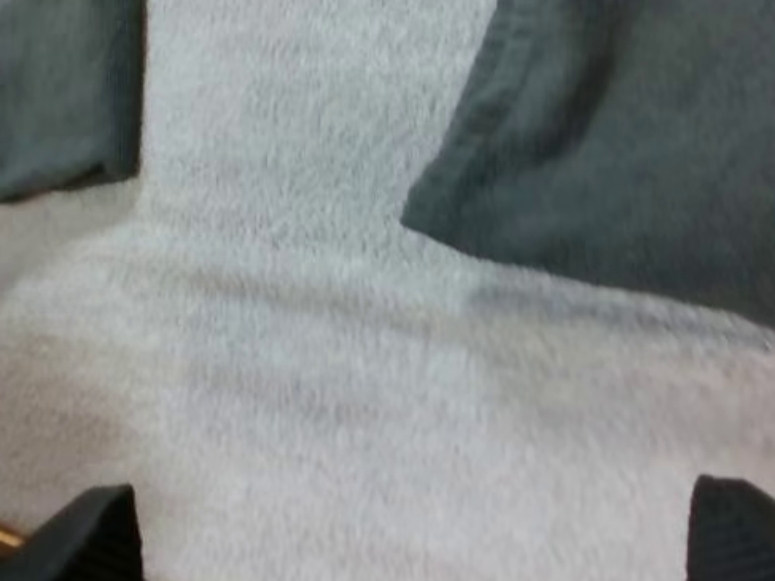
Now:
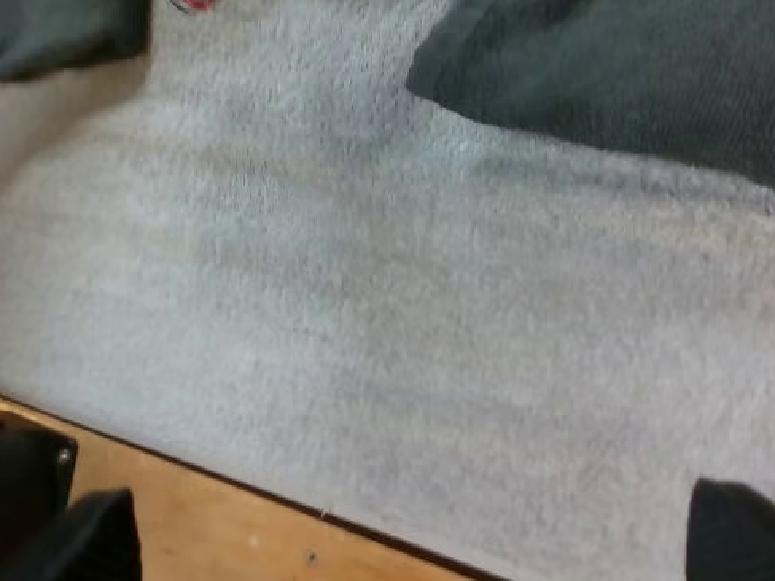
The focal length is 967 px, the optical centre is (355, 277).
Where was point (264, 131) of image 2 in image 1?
[257, 255]
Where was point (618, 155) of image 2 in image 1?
[612, 288]
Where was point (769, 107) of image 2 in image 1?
[759, 245]
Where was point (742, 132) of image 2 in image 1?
[733, 269]
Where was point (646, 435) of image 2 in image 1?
[653, 573]
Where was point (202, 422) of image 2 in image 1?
[192, 552]
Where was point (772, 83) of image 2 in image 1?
[761, 222]
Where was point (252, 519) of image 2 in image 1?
out of view
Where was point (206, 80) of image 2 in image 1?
[197, 204]
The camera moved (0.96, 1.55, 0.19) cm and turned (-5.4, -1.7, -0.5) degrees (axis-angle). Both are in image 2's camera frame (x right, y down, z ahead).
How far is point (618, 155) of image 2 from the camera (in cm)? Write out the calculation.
Same point in image 1: (612, 288)
Lens distortion: small
Without the rotation = (612, 288) rotated by (5.4, 1.7, 0.5) degrees = (644, 199)
Parallax in y = 199 - 155 = 44 px
Pixels from centre = 199 - 277 = -78 px
Depth = (focal length * move down - pixels from centre * move ahead) / parallax = (967 * 1.55 - (-78) * 0.19) / 44 = (1498.85 - (-14.82)) / 44 = 1513.67 / 44 = 34.4 cm
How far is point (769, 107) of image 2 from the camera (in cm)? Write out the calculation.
Same point in image 1: (759, 245)
Lens distortion: small
Without the rotation = (759, 245) rotated by (5.4, 1.7, 0.5) degrees = (797, 156)
Parallax in y = 156 - 107 = 49 px
Pixels from centre = 156 - 277 = -121 px
Depth = (focal length * move down - pixels from centre * move ahead) / parallax = (967 * 1.55 - (-121) * 0.19) / 49 = (1498.85 - (-22.99)) / 49 = 1521.84 / 49 = 31.1 cm
